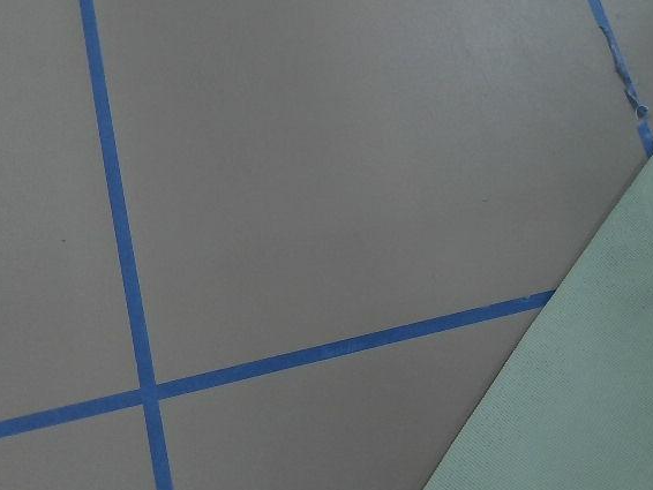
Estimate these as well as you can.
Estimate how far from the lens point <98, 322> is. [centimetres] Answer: 35.7 centimetres
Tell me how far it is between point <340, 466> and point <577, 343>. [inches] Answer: 7.3 inches
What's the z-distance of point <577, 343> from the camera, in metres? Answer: 0.377 metres
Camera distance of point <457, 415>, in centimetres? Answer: 36.3 centimetres
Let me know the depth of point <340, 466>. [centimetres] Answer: 35.0 centimetres
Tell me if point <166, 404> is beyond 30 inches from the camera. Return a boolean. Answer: False
